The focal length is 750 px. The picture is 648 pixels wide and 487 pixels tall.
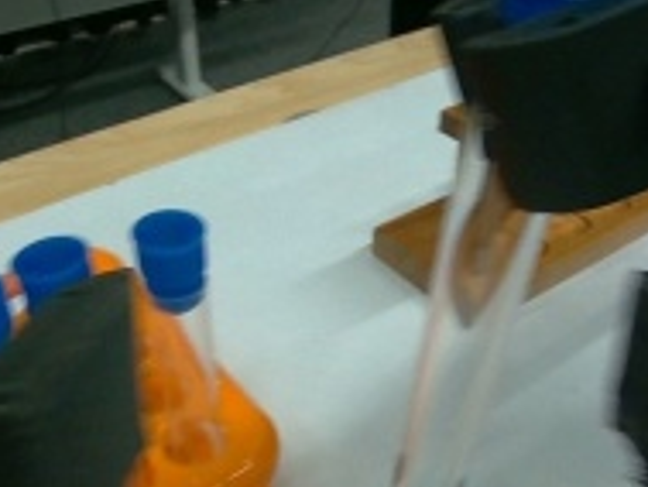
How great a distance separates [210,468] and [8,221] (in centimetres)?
26.8

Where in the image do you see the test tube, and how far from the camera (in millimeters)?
(464, 348), 121 millimeters

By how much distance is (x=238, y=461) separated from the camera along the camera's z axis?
0.196 meters

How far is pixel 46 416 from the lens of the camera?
0.067 metres

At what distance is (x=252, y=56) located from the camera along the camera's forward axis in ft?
7.131

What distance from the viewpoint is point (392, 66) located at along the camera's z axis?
57.6cm

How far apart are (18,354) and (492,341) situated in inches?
2.90

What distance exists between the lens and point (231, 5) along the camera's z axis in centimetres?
246.6

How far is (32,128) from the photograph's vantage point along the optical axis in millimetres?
1785

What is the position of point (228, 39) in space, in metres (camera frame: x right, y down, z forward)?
(-0.288, -0.604, 2.265)

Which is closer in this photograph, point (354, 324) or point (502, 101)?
point (502, 101)

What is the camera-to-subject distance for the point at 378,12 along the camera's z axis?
8.090 feet

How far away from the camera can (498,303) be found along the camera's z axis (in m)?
0.115

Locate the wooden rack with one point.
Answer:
(594,228)

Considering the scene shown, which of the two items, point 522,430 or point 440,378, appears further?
point 522,430

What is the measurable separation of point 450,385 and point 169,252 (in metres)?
0.066

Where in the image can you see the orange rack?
[197,485]

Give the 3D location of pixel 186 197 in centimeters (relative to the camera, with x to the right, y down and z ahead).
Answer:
(-7.2, -2.4, 39.1)

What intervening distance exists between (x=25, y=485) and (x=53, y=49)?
230.5cm

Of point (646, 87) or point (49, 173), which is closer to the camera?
point (646, 87)
